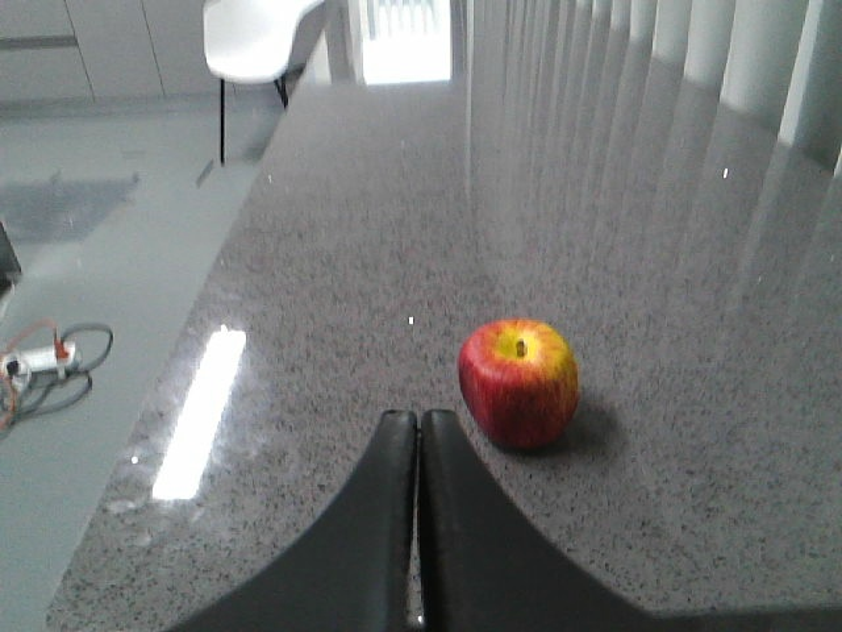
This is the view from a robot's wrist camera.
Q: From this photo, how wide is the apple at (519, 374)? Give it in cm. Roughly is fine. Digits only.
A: 7
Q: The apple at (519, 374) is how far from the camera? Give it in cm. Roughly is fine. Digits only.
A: 36
